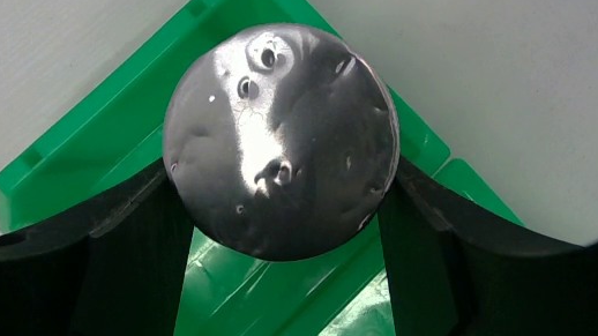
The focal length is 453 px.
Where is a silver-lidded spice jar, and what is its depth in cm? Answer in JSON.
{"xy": [282, 141], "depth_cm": 10.4}
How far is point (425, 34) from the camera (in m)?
0.263
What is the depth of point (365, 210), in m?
0.107
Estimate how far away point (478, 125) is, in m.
0.259
